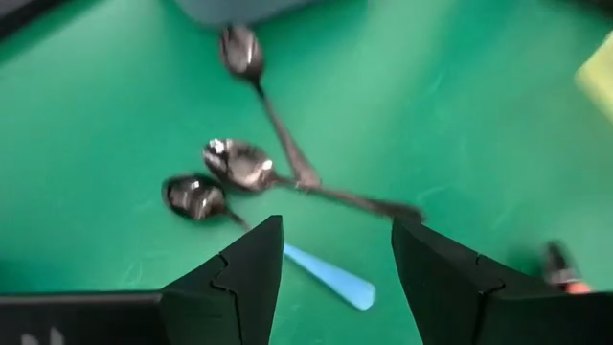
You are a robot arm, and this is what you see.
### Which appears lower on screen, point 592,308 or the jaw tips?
Point 592,308

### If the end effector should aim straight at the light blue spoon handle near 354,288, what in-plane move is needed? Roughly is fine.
20 millimeters right and 86 millimeters down

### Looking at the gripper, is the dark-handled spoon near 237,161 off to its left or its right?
Left

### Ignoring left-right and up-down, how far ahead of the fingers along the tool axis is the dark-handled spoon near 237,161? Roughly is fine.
About 121 millimeters

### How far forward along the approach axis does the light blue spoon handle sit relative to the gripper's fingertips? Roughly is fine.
About 72 millimeters

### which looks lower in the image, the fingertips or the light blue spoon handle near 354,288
The light blue spoon handle near 354,288

